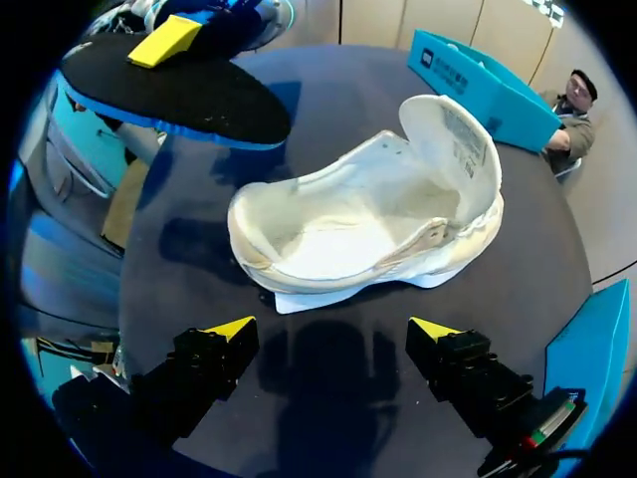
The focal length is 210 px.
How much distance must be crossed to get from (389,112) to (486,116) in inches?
7.60

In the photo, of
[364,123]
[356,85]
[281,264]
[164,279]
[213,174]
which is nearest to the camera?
[281,264]

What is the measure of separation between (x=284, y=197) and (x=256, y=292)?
0.111 m

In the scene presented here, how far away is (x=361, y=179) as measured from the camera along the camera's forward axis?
0.520 ft

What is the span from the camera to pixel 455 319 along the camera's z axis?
7.55 inches

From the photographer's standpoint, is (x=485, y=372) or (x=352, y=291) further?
(x=352, y=291)

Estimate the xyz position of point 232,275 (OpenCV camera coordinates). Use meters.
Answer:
(-0.109, 0.033, 0.208)

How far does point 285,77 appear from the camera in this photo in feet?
1.235

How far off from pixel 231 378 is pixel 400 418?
188 millimetres

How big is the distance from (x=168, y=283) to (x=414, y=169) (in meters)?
0.295

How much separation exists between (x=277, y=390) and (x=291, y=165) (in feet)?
0.878

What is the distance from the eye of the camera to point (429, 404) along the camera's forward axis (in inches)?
6.19

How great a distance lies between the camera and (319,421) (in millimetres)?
154

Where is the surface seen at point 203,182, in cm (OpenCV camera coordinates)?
(-18.8, -9.1, 25.4)

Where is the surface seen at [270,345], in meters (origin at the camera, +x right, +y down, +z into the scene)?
(-0.061, 0.098, 0.183)

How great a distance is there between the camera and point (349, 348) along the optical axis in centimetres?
18.4

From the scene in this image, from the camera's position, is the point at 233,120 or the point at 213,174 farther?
the point at 213,174

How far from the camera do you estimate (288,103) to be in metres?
0.324

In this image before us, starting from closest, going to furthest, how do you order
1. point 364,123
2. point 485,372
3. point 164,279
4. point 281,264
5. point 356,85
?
point 485,372, point 281,264, point 164,279, point 364,123, point 356,85

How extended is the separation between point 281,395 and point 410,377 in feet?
0.429

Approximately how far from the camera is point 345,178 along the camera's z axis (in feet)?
0.507

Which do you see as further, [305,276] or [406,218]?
[406,218]

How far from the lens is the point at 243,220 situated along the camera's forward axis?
96 mm
